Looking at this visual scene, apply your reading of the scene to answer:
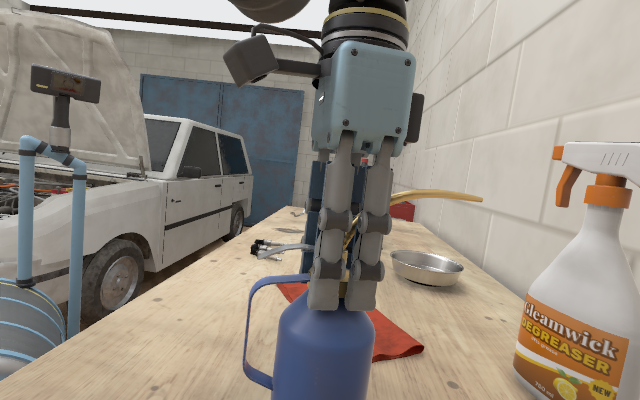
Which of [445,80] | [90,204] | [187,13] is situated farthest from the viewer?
[187,13]

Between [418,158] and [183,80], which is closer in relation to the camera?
[418,158]

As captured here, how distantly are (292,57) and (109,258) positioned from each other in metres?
3.963

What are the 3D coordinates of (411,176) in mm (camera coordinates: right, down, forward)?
(535, -137, 1859)

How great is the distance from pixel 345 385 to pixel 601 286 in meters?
0.253

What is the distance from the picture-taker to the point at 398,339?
0.402 metres

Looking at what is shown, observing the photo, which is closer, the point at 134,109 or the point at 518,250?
the point at 518,250

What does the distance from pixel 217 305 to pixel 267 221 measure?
660 millimetres

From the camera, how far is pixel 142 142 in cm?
216.2

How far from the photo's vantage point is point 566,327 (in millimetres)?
305

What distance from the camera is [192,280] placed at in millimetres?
527

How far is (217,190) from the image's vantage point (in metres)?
3.236

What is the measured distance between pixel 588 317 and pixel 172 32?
19.195ft

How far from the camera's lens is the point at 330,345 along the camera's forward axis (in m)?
0.220

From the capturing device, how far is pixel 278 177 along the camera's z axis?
16.295ft

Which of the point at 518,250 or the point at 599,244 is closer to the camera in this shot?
the point at 599,244

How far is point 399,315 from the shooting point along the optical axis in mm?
490

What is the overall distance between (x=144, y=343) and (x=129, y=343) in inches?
0.58

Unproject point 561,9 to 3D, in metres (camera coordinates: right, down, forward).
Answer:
(0.479, -0.378, 0.631)

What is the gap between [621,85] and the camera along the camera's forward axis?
46.5cm

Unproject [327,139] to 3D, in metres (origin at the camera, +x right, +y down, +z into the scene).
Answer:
(0.005, -0.040, 0.209)

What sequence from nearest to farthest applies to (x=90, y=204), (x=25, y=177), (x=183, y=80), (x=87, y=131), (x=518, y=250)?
(x=518, y=250) < (x=25, y=177) < (x=90, y=204) < (x=87, y=131) < (x=183, y=80)

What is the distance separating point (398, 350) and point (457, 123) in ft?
3.274
